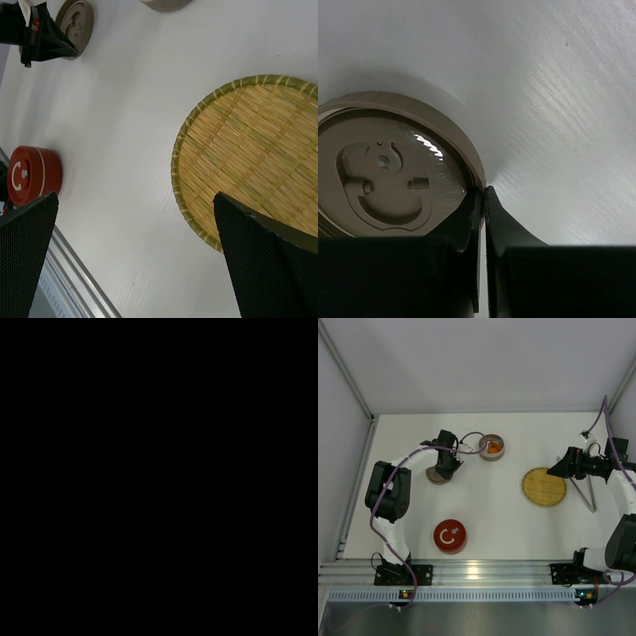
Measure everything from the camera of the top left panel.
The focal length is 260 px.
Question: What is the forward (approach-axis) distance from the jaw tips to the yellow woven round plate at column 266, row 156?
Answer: About 3.2 inches.

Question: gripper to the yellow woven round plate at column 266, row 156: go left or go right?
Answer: Pretty sure it's right.

